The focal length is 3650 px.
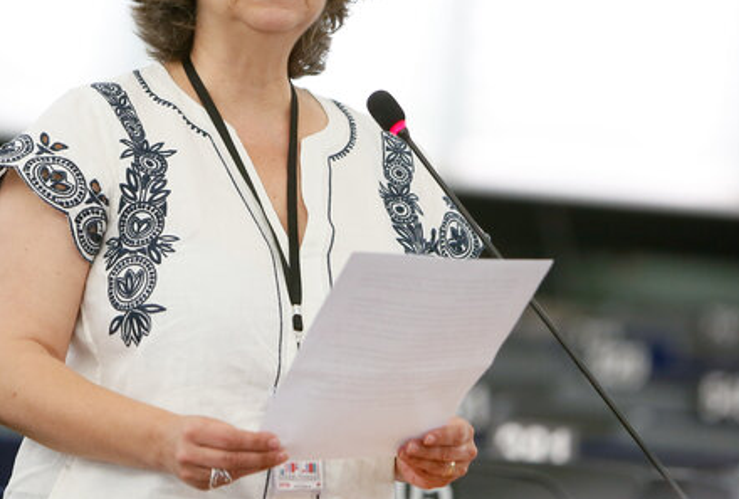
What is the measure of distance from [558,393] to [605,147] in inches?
278

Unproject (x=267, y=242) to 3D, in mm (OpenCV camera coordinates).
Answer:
(-109, -7, 3927)

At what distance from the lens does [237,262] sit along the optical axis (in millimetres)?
3853

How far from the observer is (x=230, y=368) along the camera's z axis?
3.76 metres

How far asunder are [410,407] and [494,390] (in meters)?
6.93

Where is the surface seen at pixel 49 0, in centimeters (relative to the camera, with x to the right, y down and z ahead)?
(-155, -121, 1771)

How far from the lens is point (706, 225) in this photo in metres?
19.5

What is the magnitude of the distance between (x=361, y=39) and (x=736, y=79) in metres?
2.03

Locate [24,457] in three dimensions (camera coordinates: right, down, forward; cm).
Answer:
(-36, 22, 386)

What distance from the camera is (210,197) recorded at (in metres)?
3.95

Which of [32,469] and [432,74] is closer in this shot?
[32,469]

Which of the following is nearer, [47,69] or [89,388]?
[89,388]

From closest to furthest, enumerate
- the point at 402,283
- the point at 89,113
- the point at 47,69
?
the point at 402,283 → the point at 89,113 → the point at 47,69

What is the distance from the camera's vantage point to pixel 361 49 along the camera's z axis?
58.8 feet

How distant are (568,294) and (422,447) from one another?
15952 mm

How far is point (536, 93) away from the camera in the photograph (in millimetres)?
18500

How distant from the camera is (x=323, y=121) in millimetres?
4350

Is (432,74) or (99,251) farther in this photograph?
(432,74)

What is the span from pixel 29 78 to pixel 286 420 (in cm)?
1437

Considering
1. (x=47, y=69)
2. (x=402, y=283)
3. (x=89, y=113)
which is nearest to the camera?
(x=402, y=283)

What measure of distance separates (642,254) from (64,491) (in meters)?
16.0

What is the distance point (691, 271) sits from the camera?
19.8m

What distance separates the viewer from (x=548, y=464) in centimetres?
575
